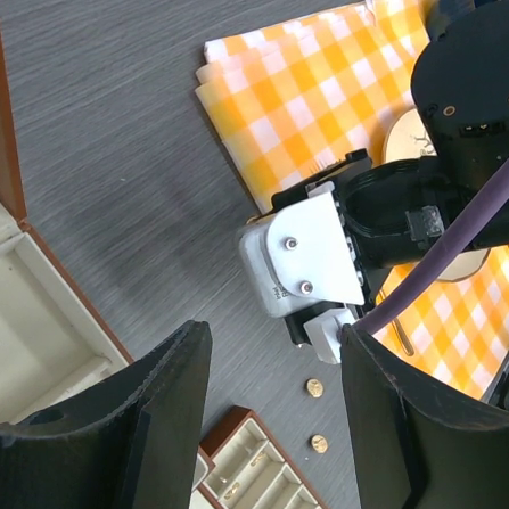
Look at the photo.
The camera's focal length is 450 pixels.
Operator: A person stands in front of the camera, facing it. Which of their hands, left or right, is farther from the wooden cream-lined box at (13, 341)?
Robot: left
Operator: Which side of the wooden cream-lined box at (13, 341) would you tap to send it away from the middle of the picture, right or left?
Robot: right
